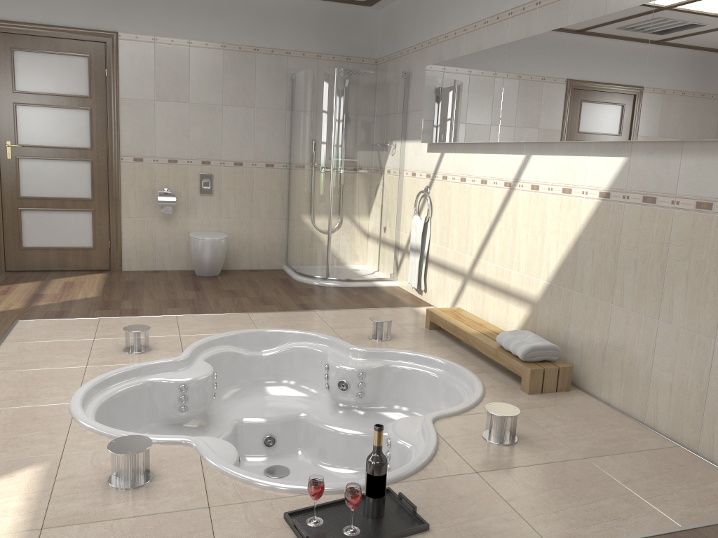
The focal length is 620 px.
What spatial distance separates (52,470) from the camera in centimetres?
224

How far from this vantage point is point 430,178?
5.09 m

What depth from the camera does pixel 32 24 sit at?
5.22 m

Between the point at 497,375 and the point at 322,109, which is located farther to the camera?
the point at 322,109

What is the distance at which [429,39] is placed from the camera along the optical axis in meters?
5.08

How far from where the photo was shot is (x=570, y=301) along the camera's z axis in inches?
134

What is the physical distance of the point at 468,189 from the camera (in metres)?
4.49

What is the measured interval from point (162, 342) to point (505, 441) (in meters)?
2.16

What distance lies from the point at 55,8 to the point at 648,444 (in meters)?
5.49

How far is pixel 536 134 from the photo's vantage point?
3.55 metres

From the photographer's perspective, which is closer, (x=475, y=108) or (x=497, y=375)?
(x=497, y=375)

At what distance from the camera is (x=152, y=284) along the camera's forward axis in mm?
5345

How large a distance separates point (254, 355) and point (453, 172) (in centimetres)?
201

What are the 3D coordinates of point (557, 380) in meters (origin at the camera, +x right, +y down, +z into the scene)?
(1.04, 0.58, 3.25)

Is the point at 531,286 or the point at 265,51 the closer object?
the point at 531,286

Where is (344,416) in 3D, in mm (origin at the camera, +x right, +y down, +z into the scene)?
(-86, 887, 3737)

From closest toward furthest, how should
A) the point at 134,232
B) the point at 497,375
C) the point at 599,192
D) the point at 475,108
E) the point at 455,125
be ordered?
the point at 599,192 < the point at 497,375 < the point at 475,108 < the point at 455,125 < the point at 134,232

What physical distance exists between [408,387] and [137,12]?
4.11 meters

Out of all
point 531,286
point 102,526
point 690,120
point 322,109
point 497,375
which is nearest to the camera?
point 102,526

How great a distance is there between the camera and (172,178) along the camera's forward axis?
5822 millimetres

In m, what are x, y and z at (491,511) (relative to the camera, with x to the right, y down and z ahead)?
(0.45, 0.83, 2.12)

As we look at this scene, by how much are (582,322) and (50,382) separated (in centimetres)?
273

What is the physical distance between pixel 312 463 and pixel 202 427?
680 mm
